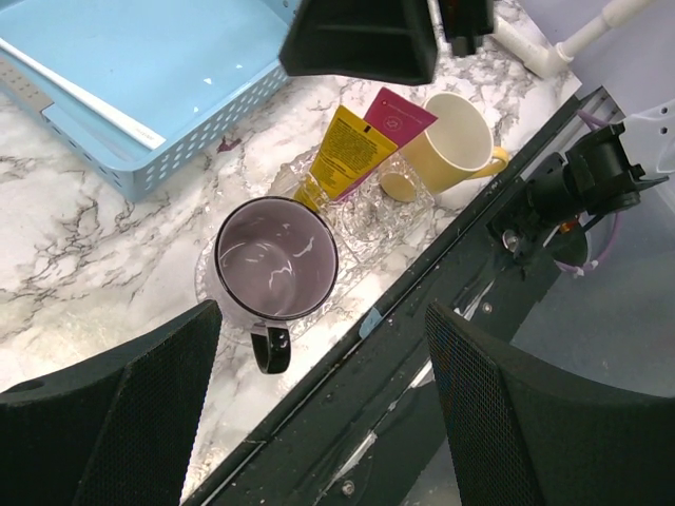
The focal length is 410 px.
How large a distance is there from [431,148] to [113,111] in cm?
27.5

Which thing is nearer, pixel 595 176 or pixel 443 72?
pixel 595 176

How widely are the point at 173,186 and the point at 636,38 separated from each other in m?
0.709

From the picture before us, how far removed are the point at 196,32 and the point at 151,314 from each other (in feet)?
0.934

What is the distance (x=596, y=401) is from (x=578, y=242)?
583mm

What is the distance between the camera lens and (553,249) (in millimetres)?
540

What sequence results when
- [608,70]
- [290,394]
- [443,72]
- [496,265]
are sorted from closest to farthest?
1. [290,394]
2. [496,265]
3. [443,72]
4. [608,70]

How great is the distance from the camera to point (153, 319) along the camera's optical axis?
1.070 ft

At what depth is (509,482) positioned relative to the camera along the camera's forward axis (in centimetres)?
7.6

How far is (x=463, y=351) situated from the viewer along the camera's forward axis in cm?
10.4

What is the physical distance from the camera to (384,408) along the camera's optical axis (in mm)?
385

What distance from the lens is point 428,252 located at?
460 millimetres

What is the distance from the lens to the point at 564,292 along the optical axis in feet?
1.721

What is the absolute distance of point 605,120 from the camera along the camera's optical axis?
0.681 meters

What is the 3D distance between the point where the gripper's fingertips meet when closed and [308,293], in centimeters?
18.3

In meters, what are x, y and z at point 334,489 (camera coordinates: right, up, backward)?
(-0.005, -0.195, -0.346)

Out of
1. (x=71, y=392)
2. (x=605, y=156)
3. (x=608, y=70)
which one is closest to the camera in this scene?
(x=71, y=392)

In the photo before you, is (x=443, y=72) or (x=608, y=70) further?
(x=608, y=70)

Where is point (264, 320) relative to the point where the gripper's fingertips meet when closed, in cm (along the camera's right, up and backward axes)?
(-4.5, -2.3, -12.9)

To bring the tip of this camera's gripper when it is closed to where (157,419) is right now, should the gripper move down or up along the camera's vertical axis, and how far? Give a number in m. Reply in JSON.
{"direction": "down", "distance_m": 0.020}

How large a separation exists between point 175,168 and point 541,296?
1.429 feet

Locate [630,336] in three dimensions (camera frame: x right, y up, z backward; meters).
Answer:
(0.391, -0.106, -0.552)

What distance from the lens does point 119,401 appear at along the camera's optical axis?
0.272 ft

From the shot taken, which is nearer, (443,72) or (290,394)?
(290,394)

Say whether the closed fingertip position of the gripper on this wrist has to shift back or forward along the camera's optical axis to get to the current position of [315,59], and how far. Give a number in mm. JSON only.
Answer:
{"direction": "forward", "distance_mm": 42}

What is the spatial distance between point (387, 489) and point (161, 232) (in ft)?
0.977

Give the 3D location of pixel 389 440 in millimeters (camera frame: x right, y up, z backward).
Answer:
(45, -166, -377)
